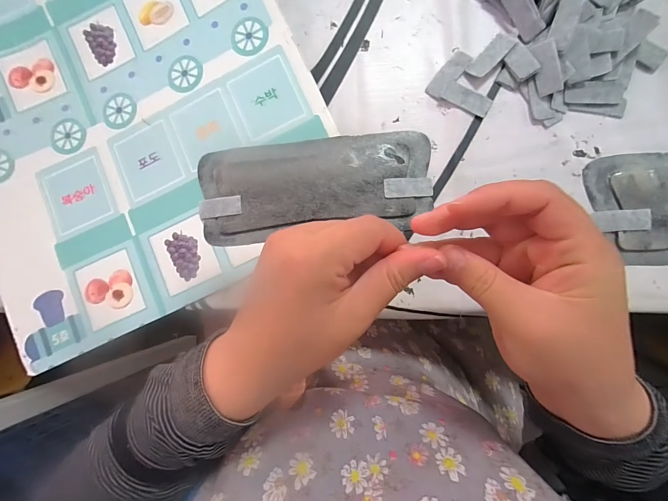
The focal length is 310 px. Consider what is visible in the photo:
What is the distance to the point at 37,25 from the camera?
35.0cm

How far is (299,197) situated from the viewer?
30.4cm

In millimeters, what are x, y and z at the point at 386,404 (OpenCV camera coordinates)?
(44, 129, 263)

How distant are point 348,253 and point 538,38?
0.984 feet

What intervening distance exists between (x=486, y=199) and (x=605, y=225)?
210mm

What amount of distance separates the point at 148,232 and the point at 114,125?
0.127 meters

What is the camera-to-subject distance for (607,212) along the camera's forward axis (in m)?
0.283

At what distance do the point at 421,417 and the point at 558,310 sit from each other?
14.5cm

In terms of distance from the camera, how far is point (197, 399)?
17.9 cm

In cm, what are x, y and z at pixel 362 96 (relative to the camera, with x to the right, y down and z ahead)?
(2.8, -15.6, 31.7)

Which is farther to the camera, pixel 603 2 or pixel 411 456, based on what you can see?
pixel 603 2

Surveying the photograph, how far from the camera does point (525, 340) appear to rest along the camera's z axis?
155 mm

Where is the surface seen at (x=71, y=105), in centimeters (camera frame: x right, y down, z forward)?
(-29.0, -16.1, 34.7)

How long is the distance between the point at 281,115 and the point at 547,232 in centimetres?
26.2

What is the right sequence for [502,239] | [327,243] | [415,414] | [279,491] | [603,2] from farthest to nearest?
[603,2] → [415,414] → [279,491] → [502,239] → [327,243]

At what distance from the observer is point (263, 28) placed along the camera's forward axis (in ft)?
1.065

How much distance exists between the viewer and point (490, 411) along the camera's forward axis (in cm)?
42.2

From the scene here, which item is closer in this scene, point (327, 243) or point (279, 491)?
point (327, 243)

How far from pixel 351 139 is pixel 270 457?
277 mm

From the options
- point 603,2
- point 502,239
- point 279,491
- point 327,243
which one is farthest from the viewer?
point 603,2

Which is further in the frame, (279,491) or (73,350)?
(73,350)

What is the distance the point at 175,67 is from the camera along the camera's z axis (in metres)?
0.337

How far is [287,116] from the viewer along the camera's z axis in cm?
31.8
